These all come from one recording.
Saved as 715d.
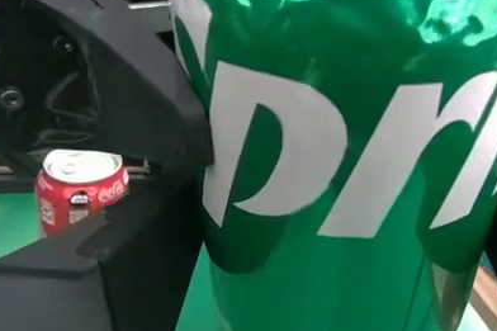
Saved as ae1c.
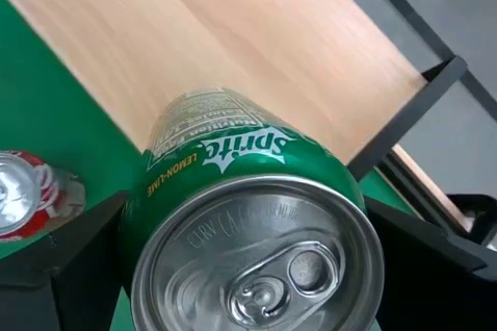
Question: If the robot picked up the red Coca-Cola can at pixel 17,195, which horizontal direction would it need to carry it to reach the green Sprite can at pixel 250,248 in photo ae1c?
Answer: right

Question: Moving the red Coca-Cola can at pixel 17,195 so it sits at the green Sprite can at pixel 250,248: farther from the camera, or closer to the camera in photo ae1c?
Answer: closer

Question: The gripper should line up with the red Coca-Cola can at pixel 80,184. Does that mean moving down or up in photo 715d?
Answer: down

